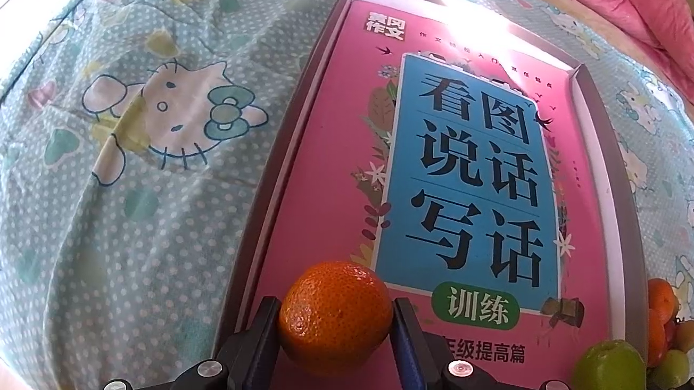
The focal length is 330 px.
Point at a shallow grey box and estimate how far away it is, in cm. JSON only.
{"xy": [287, 134], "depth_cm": 14.4}
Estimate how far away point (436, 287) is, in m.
0.145
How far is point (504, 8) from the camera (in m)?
0.294
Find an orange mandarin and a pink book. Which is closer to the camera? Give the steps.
Orange mandarin: pixel (336, 317), depth ≈ 9.4 cm
Pink book: pixel (452, 188), depth ≈ 16.6 cm
Depths: 9.4 < 16.6
Closer: orange mandarin
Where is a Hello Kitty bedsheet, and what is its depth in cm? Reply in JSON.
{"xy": [106, 176], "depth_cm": 13.6}
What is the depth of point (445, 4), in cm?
21.4
